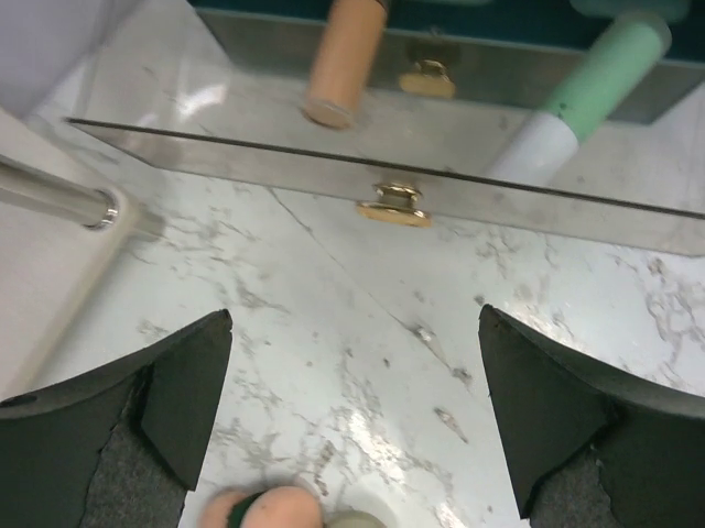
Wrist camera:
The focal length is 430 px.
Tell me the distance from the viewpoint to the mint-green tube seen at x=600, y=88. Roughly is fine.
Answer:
219 mm.
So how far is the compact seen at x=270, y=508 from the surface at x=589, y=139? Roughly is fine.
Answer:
360 mm.
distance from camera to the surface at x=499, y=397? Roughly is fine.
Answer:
128 mm.
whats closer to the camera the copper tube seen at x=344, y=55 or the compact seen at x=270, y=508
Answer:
The copper tube.
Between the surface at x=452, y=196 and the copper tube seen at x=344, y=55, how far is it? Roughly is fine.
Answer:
99 mm.
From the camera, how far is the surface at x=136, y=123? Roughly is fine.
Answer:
380 mm.
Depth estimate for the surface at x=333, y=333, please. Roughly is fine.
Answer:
336 mm.
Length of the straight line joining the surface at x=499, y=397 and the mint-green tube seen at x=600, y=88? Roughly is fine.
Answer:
179 mm.
